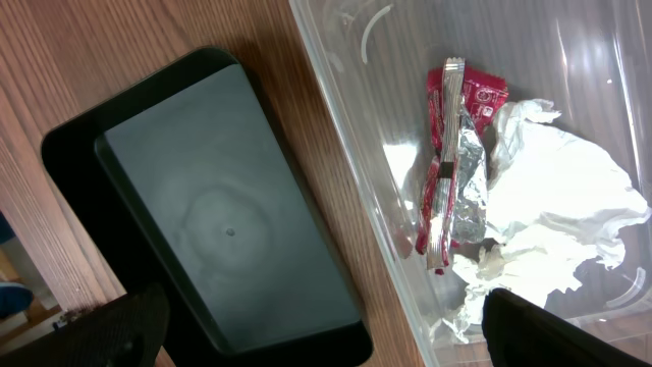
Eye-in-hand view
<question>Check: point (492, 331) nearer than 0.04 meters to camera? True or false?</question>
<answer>false</answer>
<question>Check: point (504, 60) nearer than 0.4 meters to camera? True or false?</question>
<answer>true</answer>
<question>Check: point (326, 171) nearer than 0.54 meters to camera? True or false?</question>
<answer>true</answer>
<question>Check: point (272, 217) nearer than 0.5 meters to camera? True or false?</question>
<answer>true</answer>
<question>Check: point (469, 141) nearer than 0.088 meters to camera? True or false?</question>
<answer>false</answer>
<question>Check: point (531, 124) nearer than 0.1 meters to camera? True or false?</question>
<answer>false</answer>
